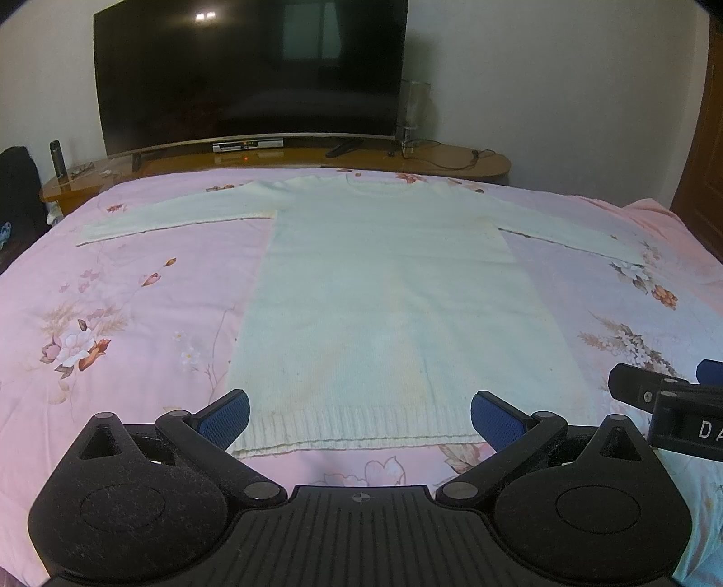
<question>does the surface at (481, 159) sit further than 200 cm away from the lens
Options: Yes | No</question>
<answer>No</answer>
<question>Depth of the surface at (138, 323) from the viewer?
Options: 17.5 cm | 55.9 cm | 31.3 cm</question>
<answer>31.3 cm</answer>
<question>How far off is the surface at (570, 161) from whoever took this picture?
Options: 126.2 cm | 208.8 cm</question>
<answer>126.2 cm</answer>
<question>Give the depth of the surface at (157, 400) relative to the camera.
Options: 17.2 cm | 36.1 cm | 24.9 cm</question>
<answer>24.9 cm</answer>
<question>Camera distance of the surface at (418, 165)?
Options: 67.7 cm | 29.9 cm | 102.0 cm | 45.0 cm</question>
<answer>102.0 cm</answer>
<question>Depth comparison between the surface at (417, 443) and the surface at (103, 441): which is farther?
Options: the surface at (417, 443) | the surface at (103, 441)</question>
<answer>the surface at (417, 443)</answer>
